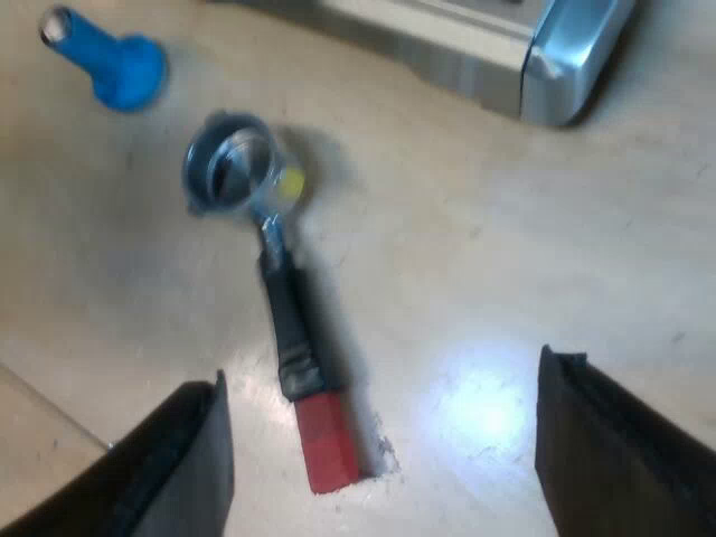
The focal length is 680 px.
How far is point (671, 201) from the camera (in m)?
0.327
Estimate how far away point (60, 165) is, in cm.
46.1
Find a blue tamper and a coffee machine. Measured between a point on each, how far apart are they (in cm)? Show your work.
Blue tamper: pixel (112, 62), depth ≈ 41.2 cm
Coffee machine: pixel (503, 50), depth ≈ 31.0 cm
Offset in the image plane ≈ 21.6 cm
Depth offset = 41.2 - 31.0 = 10.2 cm
Distance = sqrt(offset in the image plane^2 + depth offset^2) = sqrt(21.6^2 + 10.2^2) = 23.9 cm
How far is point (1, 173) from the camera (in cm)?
47.7
